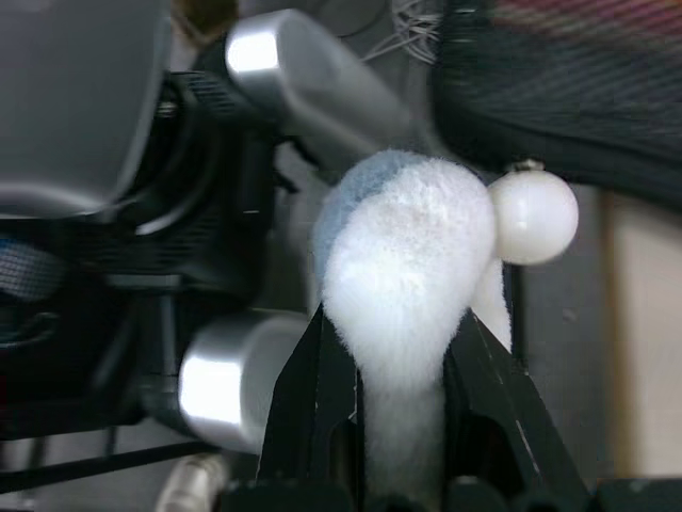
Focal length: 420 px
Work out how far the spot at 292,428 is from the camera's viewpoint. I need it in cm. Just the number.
6.1

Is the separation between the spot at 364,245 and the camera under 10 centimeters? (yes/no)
yes

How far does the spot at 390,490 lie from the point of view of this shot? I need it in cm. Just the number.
6.7

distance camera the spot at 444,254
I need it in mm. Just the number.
72

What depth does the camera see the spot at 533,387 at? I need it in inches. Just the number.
2.6

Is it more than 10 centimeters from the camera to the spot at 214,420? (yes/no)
yes

